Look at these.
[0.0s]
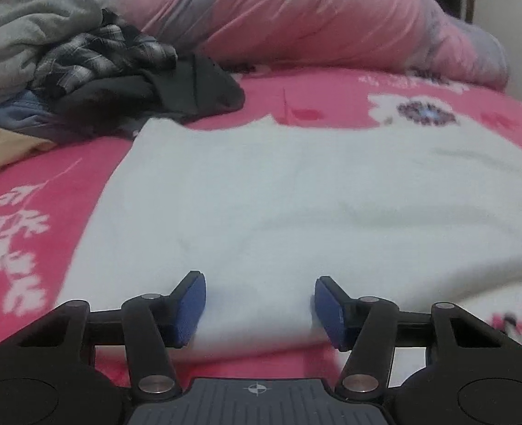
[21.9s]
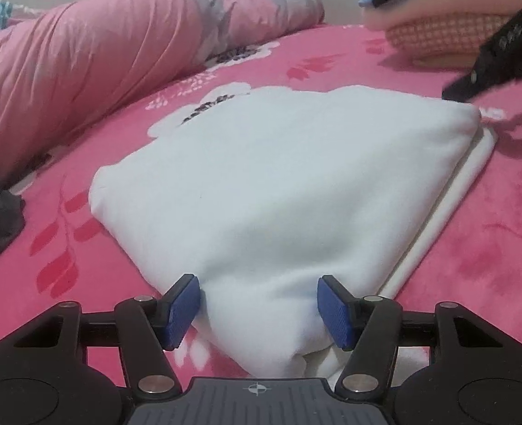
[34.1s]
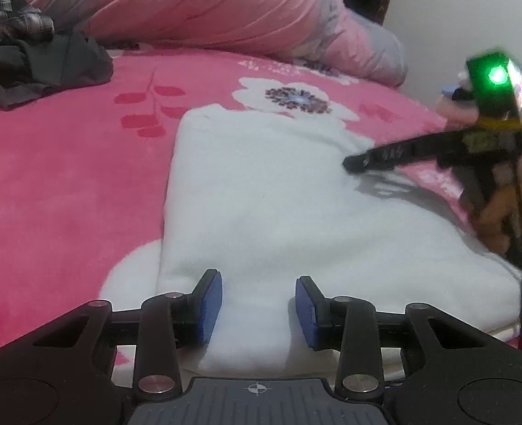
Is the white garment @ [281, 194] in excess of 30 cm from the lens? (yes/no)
no
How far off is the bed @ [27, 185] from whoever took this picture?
~21 cm
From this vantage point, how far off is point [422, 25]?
~164 cm
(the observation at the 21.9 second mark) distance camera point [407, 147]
~18 cm
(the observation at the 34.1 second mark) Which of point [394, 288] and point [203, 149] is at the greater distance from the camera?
point [203, 149]
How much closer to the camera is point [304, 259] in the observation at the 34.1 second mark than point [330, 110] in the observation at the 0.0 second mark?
32 cm
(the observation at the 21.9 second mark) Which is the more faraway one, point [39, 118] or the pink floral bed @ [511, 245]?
point [39, 118]
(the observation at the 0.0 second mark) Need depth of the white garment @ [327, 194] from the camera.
~25 cm
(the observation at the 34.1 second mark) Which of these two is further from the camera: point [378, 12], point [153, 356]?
point [378, 12]
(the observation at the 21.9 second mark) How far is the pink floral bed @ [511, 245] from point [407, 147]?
~8 cm
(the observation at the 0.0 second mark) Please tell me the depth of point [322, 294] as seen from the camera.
~13 cm
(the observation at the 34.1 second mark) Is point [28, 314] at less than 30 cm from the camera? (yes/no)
yes
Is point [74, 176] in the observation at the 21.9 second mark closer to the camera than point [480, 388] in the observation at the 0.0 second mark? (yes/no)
no
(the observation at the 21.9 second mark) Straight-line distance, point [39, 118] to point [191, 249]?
~55 cm
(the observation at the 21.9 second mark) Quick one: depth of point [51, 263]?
~30 cm
